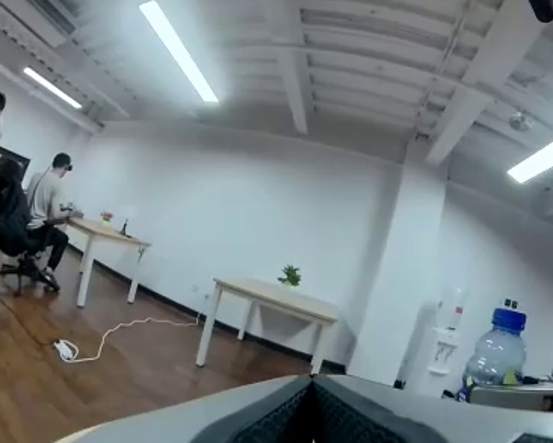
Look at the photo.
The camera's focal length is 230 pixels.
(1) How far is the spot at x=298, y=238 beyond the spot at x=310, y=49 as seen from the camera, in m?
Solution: 1.12 m
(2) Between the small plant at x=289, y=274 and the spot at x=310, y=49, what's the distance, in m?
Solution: 1.89 m
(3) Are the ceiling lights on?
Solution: Yes, the ceiling lights are on.
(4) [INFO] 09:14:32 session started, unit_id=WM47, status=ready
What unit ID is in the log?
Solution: WM47
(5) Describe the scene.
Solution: This is a room with white walls, a brown wood-look floor and long ceiling lights, seen at a tilt. Light wooden tables with pale legs stand near the wall, and people are at the left edge. A white power strip with a cord lies on the floor, and a large clear jug with a blue top is on the right.
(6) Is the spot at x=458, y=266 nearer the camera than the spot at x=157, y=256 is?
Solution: Yep
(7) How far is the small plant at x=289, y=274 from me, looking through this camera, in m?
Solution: 2.11 m
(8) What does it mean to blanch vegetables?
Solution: Boil briefly, then chill in ice water.
